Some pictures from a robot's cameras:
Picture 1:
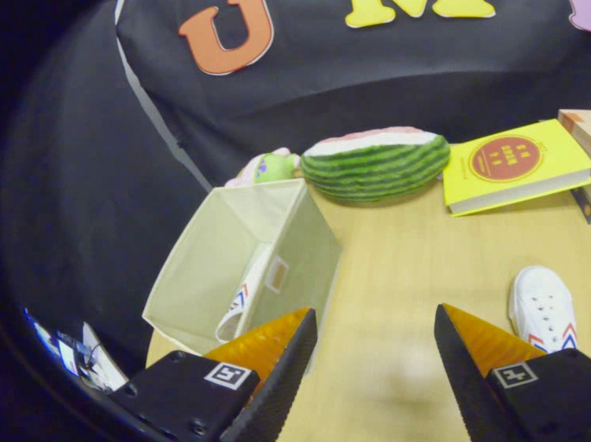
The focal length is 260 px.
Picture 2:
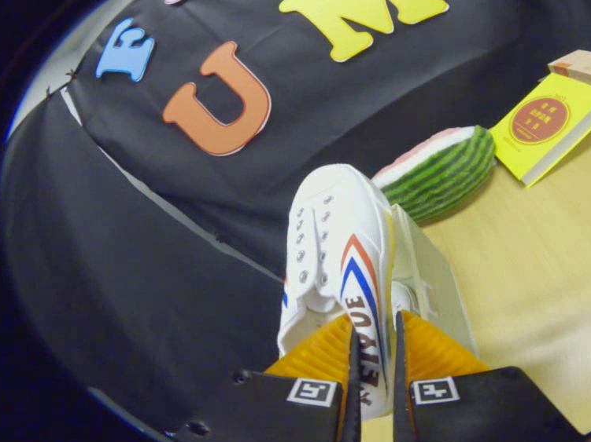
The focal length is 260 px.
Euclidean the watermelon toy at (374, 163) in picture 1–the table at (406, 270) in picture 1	20.7 cm
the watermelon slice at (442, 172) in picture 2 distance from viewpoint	36.3 cm
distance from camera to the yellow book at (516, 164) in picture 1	29.9 cm
